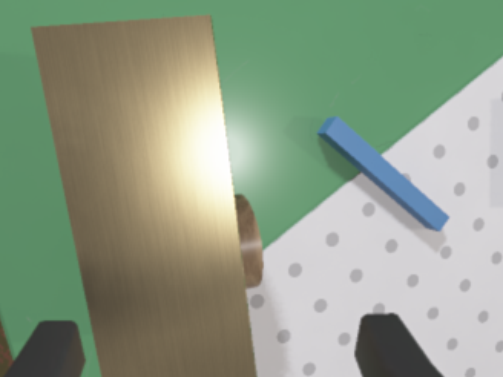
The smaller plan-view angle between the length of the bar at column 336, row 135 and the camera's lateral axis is 37 deg.
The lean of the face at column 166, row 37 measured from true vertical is 90 deg.
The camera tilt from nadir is 18 deg.
